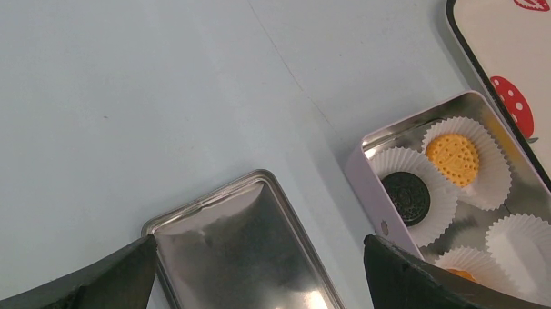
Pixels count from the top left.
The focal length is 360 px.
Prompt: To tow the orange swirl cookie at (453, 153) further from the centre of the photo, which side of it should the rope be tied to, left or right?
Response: right

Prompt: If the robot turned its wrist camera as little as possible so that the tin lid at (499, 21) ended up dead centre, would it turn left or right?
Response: right

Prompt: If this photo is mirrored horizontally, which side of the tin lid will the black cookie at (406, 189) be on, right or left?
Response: right

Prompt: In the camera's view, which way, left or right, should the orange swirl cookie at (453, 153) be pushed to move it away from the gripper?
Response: right

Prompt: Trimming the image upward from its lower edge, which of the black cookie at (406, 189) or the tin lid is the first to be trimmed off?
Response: the black cookie

